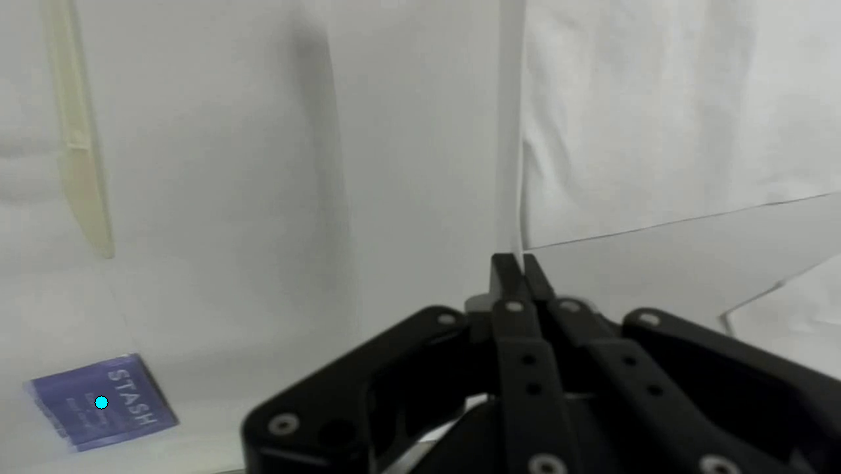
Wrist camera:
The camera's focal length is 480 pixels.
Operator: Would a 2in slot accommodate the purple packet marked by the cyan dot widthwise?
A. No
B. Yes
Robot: A. No
